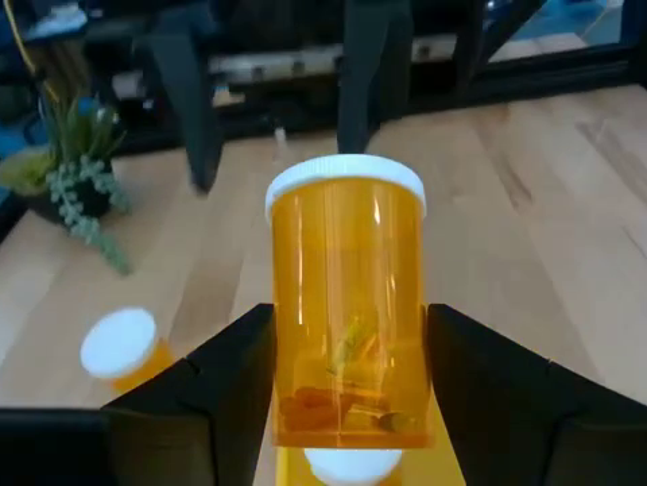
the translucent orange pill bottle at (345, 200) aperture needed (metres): 0.034
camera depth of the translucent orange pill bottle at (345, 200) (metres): 0.103
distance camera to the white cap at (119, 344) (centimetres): 25.4
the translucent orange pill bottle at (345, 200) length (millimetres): 65
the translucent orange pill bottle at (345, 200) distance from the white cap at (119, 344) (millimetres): 202
